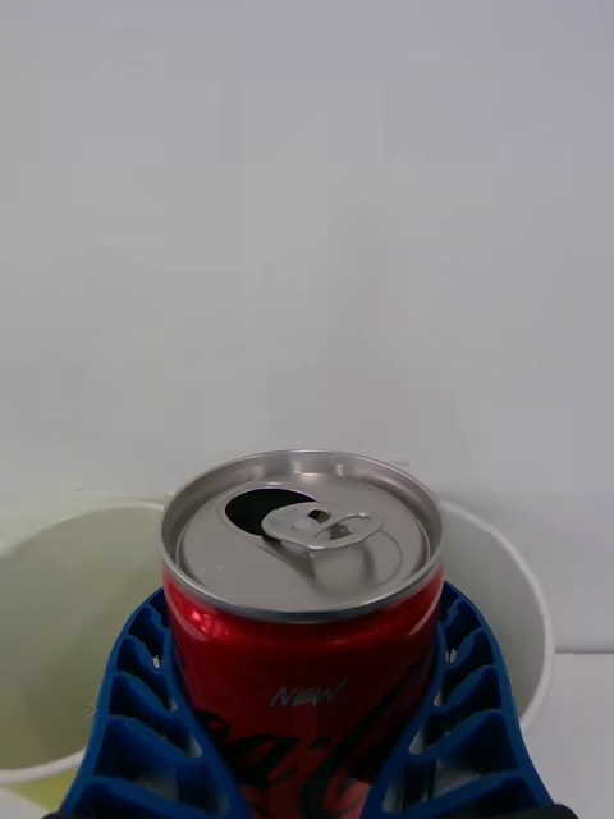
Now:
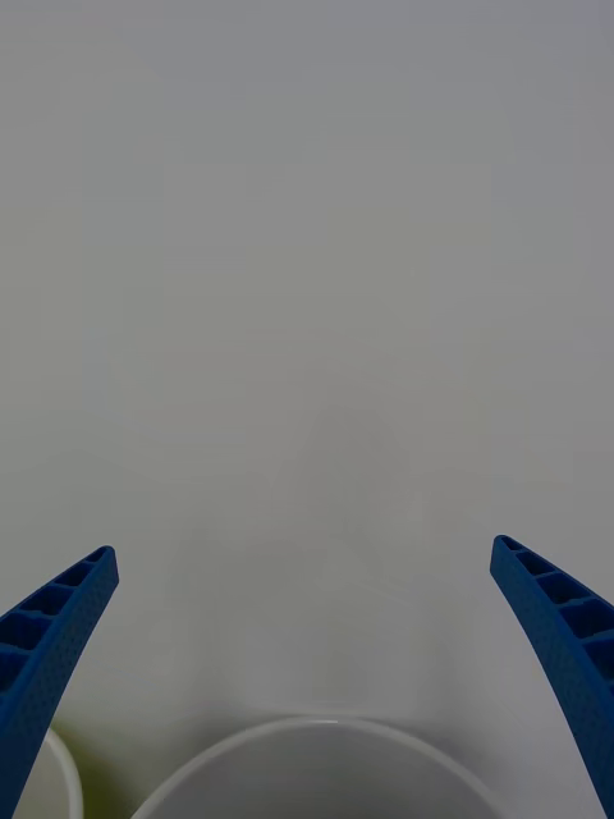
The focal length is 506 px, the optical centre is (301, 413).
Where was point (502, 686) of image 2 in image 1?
[505, 480]
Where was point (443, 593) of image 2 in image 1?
[461, 417]
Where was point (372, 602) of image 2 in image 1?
[408, 427]
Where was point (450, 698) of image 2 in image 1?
[468, 491]
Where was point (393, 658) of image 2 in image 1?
[425, 466]
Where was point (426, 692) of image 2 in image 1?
[450, 489]
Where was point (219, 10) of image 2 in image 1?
out of view
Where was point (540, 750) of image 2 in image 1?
[532, 521]
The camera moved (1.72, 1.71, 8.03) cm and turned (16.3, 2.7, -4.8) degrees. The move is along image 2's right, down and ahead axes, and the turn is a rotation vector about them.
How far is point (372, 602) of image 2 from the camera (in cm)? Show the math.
In image 1: (408, 427)
Lens distortion: small
Corrected for the turn = (408, 427) rotated by (-16.3, -2.7, 4.8) degrees = (380, 584)
Shift in y = 584 - 602 = -18 px
Pixels from centre = 584 - 413 = 171 px
Depth = (focal length * move down - pixels from centre * move ahead) / shift = (506 * 1.71 - 171 * 8.03) / (-18) = (865.26 - 1373.13) / (-18) = -507.87 / (-18) = 28.2 cm
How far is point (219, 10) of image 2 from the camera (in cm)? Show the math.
In image 1: out of view, so can't triangulate
Estimated depth ~ 24.3 cm
